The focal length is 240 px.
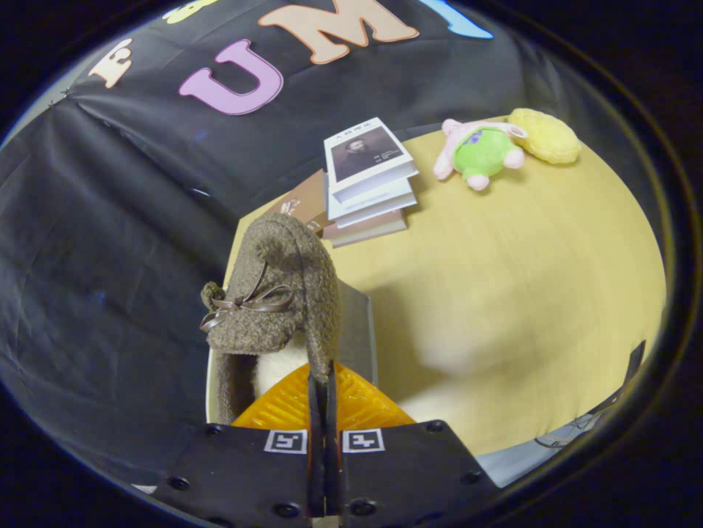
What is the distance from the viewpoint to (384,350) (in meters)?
0.36

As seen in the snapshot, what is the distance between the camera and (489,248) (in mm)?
358

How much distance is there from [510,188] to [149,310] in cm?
99.9

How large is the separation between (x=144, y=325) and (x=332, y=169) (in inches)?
28.58

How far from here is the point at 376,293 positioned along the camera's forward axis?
1.384 feet

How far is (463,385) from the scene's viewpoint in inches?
10.87

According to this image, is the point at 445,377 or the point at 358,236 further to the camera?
the point at 358,236

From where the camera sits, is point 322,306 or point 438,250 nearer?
point 322,306

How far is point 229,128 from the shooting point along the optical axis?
0.63 meters

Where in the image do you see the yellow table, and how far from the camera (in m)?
(509, 293), 0.311 m

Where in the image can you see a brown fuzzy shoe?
[275, 293]

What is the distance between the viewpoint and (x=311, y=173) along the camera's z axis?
33.11 inches

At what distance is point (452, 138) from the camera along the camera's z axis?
1.287 ft

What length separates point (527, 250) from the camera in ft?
1.06

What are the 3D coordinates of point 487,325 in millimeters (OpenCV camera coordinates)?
(204, 101, 306)

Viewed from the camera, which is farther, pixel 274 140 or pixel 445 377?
pixel 274 140

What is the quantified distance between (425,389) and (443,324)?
11.7cm

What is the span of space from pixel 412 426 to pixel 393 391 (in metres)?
0.30

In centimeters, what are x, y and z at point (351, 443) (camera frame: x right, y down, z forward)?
(0.2, 6.7, 5.8)
